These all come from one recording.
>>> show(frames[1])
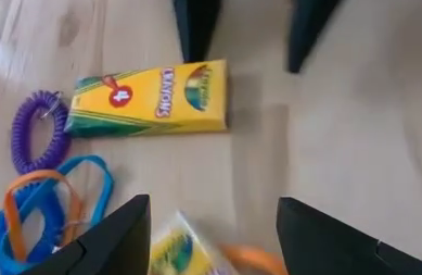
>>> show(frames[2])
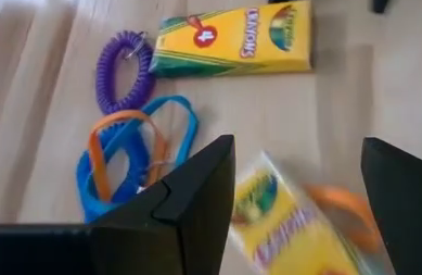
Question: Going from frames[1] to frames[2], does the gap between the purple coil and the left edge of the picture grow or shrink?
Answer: Grow

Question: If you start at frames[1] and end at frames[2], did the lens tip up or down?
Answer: Down

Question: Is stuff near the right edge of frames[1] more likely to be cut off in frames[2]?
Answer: Yes

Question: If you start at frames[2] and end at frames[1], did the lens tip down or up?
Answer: Up

